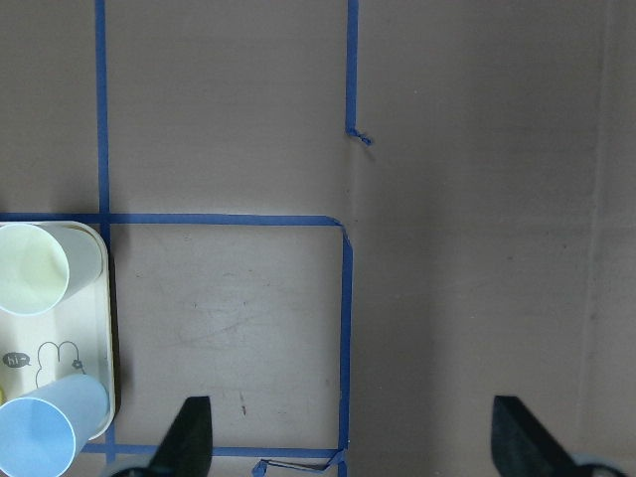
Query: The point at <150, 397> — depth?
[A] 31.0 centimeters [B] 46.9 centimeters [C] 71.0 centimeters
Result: B
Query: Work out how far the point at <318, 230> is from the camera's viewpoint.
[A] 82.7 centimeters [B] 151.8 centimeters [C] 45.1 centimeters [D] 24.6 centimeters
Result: C
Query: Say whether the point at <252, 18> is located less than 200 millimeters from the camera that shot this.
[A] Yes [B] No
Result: B
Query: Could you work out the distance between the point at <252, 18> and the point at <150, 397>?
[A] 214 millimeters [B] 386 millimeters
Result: B
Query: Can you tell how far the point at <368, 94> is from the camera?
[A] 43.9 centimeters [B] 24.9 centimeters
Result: A
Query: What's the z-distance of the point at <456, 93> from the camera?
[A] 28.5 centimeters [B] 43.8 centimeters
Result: B
